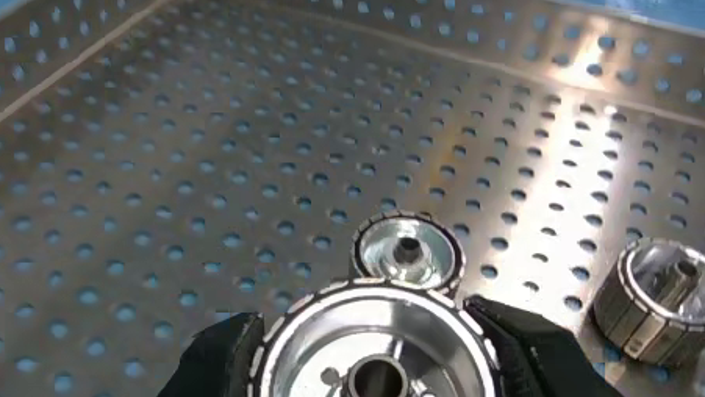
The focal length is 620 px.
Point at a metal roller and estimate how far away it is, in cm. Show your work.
Location: (665, 300)
Opposite edges: (619, 346), (704, 257)
Span in pixels = √((704 − 619)² + (346 − 257)²) = 123 px
Physical span ≈ 4.2 cm
Distance from the camera = focal length × physical span / span in pixels = 620 × 4.2 / 123 = 21.2 cm
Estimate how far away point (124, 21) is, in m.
0.343
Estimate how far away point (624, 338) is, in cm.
21.1
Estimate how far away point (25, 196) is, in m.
0.261
